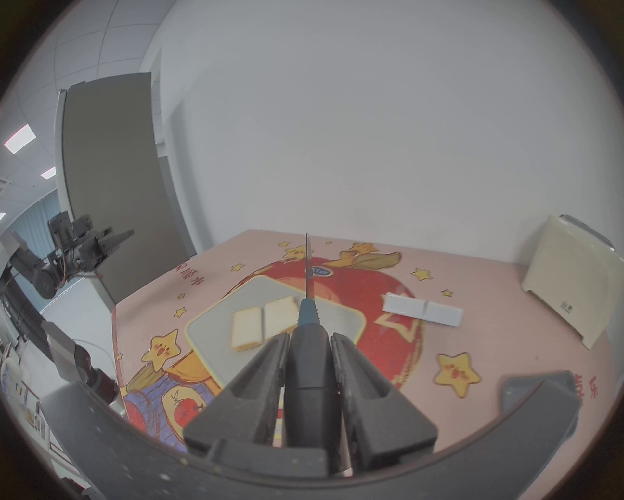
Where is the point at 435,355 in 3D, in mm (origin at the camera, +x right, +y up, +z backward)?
(183, -155, -189)

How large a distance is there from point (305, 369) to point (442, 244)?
0.493 meters

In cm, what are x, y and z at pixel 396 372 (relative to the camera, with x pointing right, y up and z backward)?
(11.8, -16.7, -18.6)

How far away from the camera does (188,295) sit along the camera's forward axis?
1.462 ft

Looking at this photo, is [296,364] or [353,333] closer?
[296,364]

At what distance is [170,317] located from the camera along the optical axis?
368mm

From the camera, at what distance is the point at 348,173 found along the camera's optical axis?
15.17 inches

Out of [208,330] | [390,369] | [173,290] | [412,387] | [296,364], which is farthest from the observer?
[173,290]

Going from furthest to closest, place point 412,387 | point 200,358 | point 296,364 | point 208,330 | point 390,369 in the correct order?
point 208,330 > point 200,358 > point 390,369 > point 412,387 > point 296,364

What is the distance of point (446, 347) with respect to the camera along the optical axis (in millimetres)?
194

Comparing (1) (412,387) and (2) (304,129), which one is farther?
(2) (304,129)

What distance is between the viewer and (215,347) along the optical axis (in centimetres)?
26.7

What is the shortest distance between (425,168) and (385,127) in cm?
13.8

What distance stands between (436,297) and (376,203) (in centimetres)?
25.5

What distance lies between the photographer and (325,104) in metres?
0.332

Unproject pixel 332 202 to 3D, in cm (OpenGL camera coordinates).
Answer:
(5.8, 12.3, -42.7)

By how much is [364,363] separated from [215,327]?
1.200 feet

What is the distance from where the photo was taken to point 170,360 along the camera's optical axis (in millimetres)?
235

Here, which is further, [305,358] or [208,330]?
[208,330]

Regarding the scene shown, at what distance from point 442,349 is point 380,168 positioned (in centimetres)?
38.9

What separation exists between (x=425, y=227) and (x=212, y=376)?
0.561 m

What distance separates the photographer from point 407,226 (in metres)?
0.400

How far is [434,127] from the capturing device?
29.7 cm
